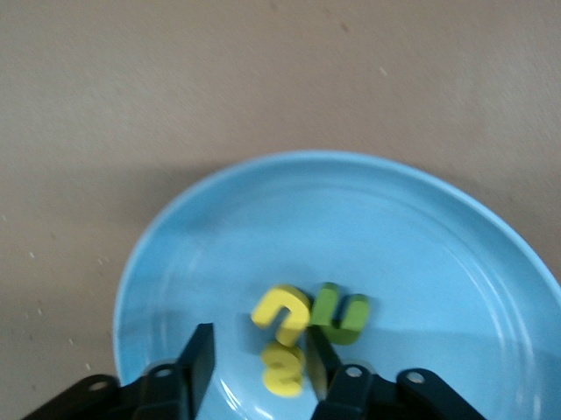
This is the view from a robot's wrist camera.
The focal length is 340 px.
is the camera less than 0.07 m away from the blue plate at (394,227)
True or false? false
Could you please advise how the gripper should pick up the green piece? Gently pinch it by its sides.
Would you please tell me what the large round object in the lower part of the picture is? It is a blue plate.
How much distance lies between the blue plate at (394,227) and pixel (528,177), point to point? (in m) about 0.05 m
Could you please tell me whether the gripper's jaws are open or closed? The gripper's jaws are open.
